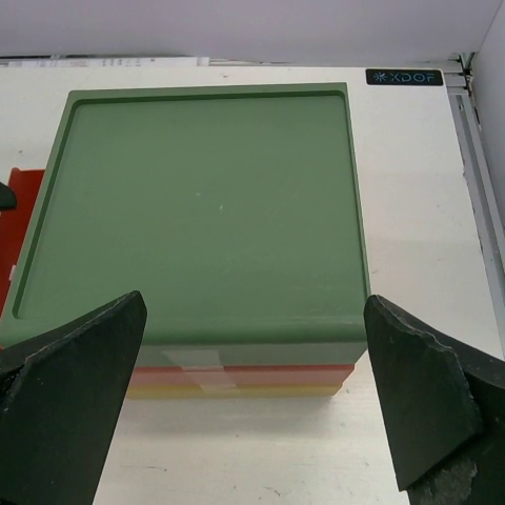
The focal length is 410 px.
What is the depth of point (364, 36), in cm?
61.6
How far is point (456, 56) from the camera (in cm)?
63.7
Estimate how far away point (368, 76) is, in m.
0.609
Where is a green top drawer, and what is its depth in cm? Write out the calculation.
Location: (208, 200)
Edges: (31, 219), (359, 212)
Apparent span = √((359 − 31)² + (219 − 212)²) = 328 px
Real span ≈ 19.5 cm
Depth = focal length × real span ÷ apparent span = 410 × 19.5 ÷ 328 = 24.4 cm
